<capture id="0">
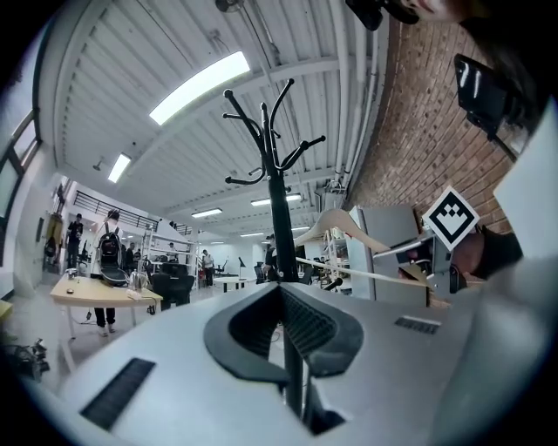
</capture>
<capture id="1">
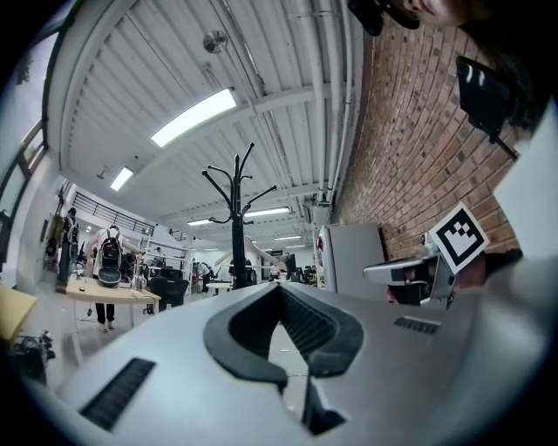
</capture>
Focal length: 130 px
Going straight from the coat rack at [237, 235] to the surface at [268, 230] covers 379 cm.
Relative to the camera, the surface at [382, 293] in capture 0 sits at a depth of 74 cm.
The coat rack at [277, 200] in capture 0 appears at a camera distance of 32 cm.
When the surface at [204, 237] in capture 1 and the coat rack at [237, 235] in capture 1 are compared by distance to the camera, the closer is the coat rack at [237, 235] in capture 1.
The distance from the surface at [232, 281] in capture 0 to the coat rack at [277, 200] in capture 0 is 277 cm.
